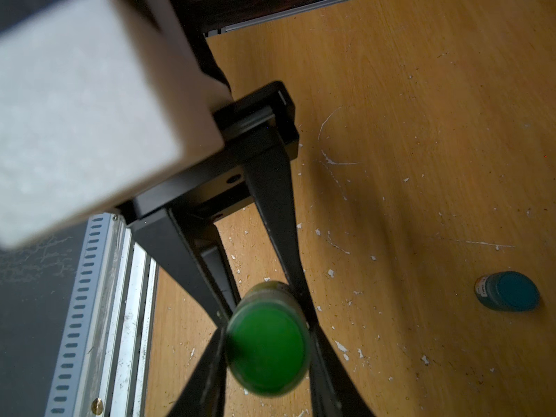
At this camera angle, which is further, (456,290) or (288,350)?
(456,290)

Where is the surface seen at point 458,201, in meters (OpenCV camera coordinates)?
(0.216, -0.008, 0.299)

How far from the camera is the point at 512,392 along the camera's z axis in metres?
0.23

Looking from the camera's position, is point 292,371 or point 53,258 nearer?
point 292,371

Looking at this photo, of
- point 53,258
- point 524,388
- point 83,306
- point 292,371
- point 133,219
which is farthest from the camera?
point 53,258

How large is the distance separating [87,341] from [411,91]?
56.8cm

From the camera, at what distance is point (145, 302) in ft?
1.03

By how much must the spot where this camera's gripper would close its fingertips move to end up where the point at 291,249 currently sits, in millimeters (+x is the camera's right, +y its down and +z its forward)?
(13, -33, 10)

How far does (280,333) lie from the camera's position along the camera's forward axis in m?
0.08

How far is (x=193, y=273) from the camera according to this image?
0.10 m

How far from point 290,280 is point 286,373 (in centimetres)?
3.4

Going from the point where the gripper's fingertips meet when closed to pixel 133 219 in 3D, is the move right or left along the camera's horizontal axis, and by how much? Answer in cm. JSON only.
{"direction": "left", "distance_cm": 6.1}

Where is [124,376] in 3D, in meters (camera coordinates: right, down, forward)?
(-0.195, 0.198, 0.282)

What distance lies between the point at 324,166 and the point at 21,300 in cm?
49.6

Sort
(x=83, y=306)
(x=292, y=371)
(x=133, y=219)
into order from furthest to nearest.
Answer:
1. (x=83, y=306)
2. (x=133, y=219)
3. (x=292, y=371)

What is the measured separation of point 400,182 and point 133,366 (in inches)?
16.03

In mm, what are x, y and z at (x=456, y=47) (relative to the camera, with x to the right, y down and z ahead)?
(272, -231, 379)

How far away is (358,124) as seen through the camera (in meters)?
0.36

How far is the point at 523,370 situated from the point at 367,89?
1.165ft

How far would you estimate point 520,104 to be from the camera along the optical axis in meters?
0.33

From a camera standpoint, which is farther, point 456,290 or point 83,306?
point 83,306

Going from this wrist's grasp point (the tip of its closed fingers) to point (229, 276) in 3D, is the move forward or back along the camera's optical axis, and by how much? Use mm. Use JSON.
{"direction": "forward", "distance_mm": 45}

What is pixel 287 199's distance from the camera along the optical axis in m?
0.10

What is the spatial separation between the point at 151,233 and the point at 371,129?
13.19 inches

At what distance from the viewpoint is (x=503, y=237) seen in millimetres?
279

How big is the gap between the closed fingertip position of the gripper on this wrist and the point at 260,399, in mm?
214

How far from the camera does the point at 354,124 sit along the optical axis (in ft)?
1.17
